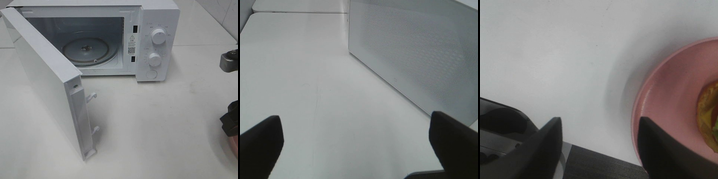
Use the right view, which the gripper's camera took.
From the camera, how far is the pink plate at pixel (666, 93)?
10.0 inches
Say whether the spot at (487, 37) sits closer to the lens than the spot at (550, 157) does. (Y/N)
N
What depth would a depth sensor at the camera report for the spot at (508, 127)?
21.3 inches
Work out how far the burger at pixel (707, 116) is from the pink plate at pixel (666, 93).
2.4 inches
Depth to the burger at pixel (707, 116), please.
9.8 inches
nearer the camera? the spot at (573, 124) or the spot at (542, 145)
the spot at (542, 145)
